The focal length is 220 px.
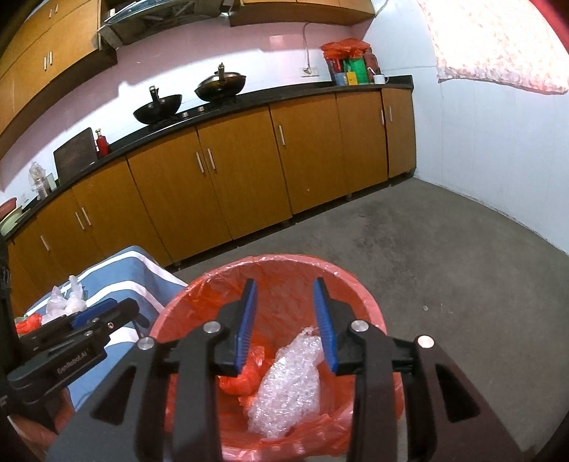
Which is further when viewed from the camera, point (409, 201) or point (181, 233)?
point (409, 201)

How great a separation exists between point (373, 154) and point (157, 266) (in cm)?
140.3

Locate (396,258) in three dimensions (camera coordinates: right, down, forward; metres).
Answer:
(0.519, 0.128, 0.935)

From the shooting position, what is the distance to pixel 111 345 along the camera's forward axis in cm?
21.1

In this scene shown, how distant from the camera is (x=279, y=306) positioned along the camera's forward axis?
0.359 metres

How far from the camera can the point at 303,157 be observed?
1198 mm

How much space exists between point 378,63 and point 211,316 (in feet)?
6.861

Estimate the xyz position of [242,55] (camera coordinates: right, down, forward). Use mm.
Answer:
(-314, -1306, 1253)

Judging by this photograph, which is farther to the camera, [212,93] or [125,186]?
[212,93]

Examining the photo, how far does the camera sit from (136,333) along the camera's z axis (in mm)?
247

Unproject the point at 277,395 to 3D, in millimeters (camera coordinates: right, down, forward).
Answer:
(-9, 202, 218)

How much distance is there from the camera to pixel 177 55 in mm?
1077

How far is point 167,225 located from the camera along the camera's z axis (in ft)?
3.476

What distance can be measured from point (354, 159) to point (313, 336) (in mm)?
1263

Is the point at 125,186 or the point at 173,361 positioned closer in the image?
the point at 173,361

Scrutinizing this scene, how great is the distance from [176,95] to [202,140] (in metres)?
0.382

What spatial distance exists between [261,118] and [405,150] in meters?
1.127

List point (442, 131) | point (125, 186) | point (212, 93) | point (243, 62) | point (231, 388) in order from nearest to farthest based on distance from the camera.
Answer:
point (231, 388) < point (125, 186) < point (212, 93) < point (442, 131) < point (243, 62)

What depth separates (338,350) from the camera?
69 millimetres

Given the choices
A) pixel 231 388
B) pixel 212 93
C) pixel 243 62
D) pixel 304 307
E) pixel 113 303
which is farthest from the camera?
pixel 243 62

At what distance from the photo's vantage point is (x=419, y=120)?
1329 millimetres

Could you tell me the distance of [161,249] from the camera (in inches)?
43.31

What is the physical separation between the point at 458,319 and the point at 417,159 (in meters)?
1.391
